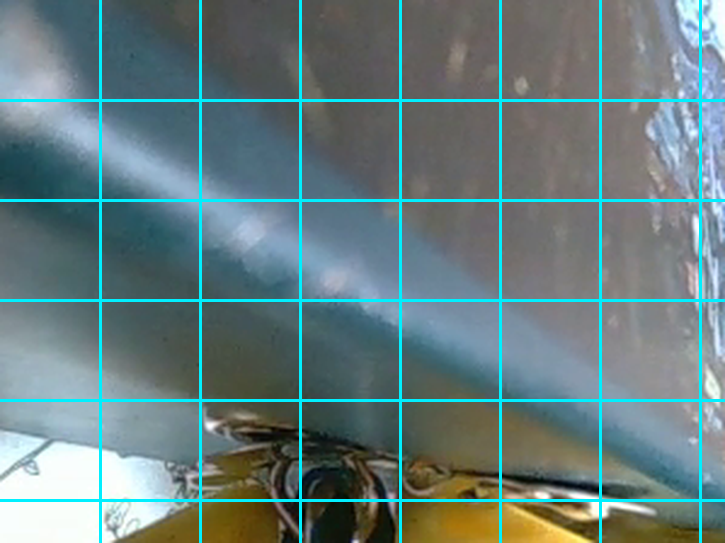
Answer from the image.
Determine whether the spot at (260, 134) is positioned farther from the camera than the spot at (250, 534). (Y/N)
N
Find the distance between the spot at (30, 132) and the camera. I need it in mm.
30 mm
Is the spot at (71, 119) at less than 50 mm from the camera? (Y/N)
Y
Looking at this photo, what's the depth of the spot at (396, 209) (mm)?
44 mm
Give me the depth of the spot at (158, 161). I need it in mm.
33 mm
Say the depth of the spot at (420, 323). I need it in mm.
47 mm
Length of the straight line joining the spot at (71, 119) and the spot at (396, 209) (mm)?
17 mm
